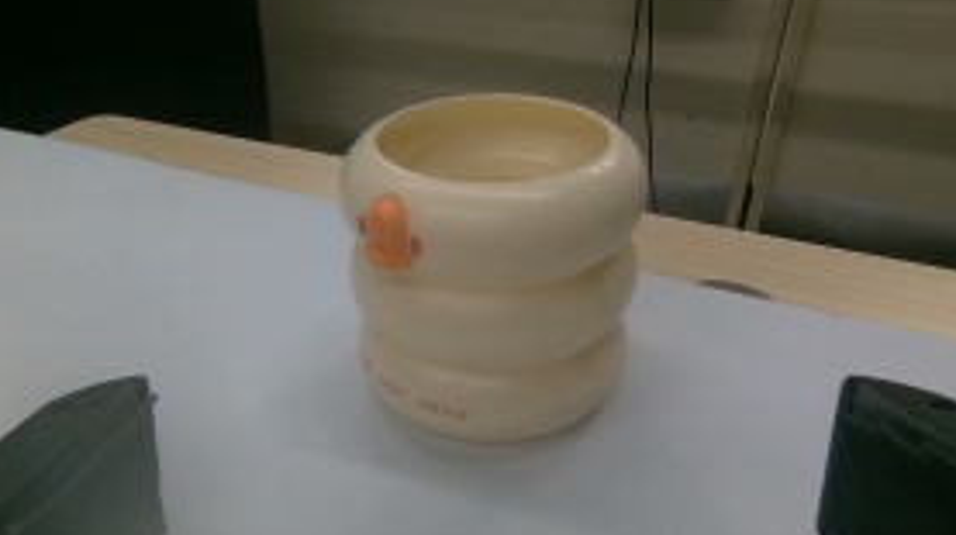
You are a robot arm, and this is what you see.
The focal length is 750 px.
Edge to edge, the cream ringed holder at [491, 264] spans 0.096 meters.
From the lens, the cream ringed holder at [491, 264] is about 0.224 meters away.
